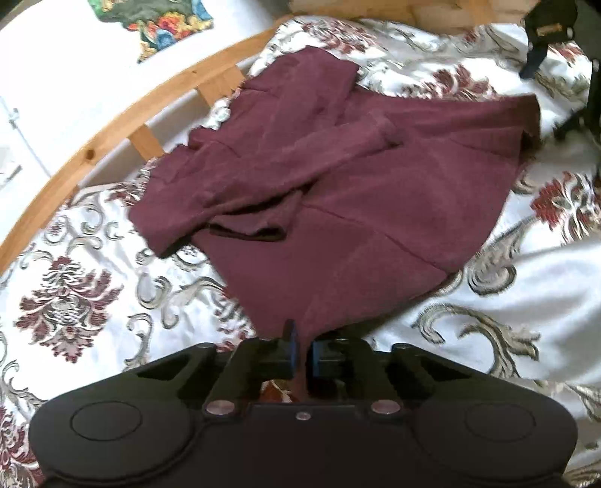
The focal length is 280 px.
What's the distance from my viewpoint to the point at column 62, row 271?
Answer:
28.7 centimetres
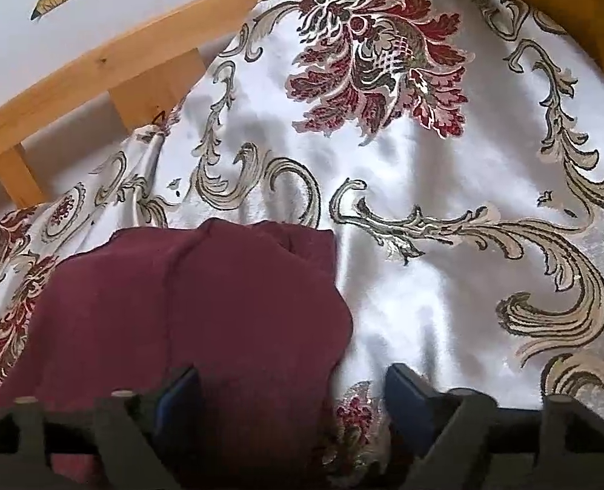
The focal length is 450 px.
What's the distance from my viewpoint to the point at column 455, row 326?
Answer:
17.0 centimetres
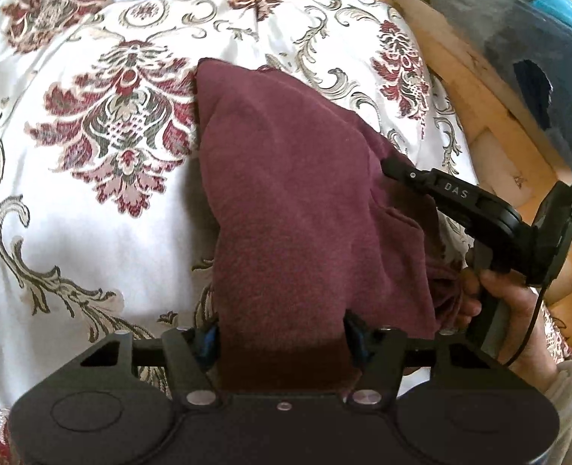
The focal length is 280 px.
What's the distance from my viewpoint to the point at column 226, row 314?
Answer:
12.8 centimetres
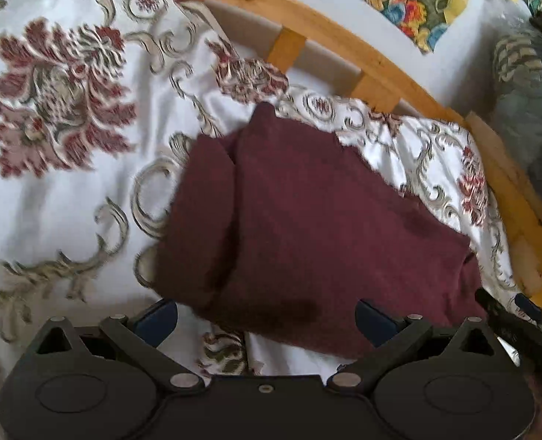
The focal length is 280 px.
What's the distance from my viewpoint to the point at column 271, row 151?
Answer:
27.9 centimetres
